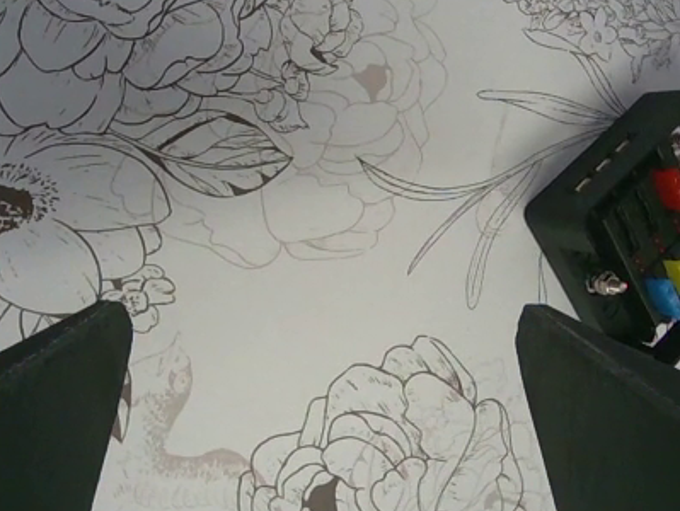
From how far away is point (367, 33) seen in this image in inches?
9.00

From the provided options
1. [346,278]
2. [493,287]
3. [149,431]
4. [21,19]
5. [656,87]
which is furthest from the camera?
[656,87]

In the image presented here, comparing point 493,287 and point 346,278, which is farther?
point 493,287

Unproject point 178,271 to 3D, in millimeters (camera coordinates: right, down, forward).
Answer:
(-52, 5, 214)

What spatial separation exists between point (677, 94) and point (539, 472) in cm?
17.2

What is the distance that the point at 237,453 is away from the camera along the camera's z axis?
9.21 inches

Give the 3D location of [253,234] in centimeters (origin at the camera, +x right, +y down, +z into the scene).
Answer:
(-2.9, -0.7, 22.3)

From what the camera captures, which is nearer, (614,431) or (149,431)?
(614,431)

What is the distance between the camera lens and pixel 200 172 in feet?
0.696

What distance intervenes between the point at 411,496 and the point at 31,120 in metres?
0.197

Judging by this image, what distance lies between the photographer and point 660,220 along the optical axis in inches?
10.51

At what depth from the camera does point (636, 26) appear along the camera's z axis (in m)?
0.281

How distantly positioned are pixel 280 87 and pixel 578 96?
131mm

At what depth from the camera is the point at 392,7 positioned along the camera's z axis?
0.758 ft

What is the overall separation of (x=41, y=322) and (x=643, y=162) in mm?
221

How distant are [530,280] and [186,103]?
157 mm

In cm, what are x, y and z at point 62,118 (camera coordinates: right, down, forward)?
(-8.1, -4.0, 19.2)

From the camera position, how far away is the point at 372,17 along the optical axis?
22.9 cm

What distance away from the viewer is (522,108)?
262mm

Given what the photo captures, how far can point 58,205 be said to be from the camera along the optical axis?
0.195 m

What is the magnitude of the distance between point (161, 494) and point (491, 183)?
166 millimetres

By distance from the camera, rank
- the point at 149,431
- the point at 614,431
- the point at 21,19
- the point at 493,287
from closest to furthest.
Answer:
the point at 614,431 < the point at 21,19 < the point at 149,431 < the point at 493,287
